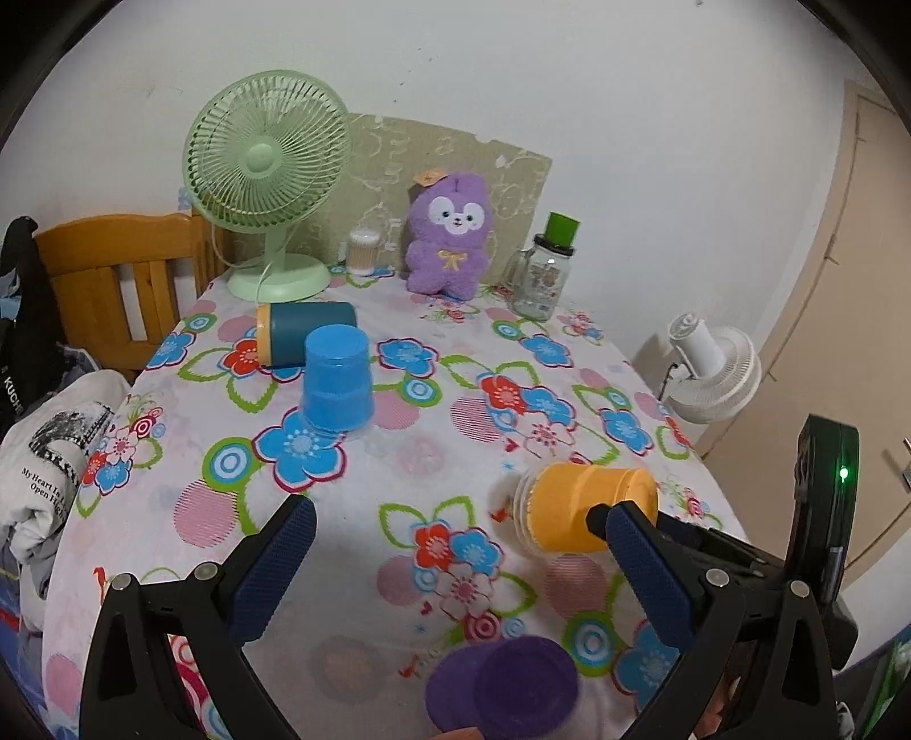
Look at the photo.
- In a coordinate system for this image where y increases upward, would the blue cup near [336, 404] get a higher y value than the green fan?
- no
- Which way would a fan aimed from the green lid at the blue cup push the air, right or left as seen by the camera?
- left
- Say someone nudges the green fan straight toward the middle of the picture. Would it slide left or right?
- right
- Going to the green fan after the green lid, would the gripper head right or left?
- left
